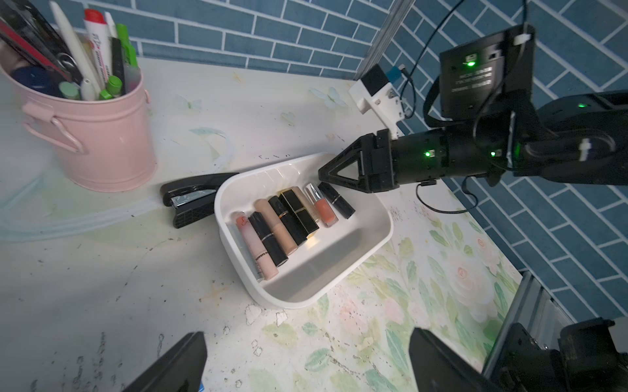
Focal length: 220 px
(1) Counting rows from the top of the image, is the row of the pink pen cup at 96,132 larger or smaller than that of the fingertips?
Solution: smaller
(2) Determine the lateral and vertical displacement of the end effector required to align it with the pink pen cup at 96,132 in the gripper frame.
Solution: 0.189 m left; 0.057 m up
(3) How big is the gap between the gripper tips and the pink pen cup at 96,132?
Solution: 0.244 m
